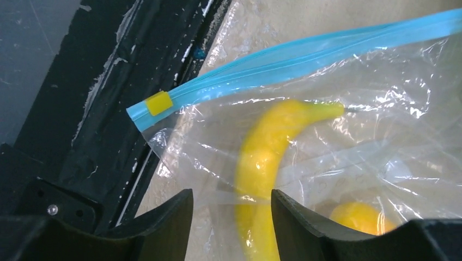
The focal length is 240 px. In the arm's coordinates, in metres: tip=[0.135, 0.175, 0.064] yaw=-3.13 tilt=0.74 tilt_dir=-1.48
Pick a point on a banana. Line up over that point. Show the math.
Banana: pixel (281, 123)
Going straight down, the gripper lands at: (234, 180)
Error right in the picture: about 0.036 m
Error up in the picture: about 0.044 m
Picture right, in the arm's axes = (cos(yaw), sin(yaw)) = (cos(-3.13), sin(-3.13)) = (-1.000, -0.012)
Picture up, in the arm's axes = (-sin(yaw), cos(yaw)) = (0.012, -1.000)
Move = error right * picture right + error up * picture up = 0.036 * (-1.000, -0.012) + 0.044 * (0.012, -1.000) = (-0.035, -0.044) m
Target = tip + move = (0.135, 0.175) + (-0.035, -0.044) = (0.100, 0.131) m
Distance to move = sqrt((-0.035)^2 + (-0.044)^2) = 0.056 m
Already lined up (within 0.02 m)? 0.056 >= 0.02, so no
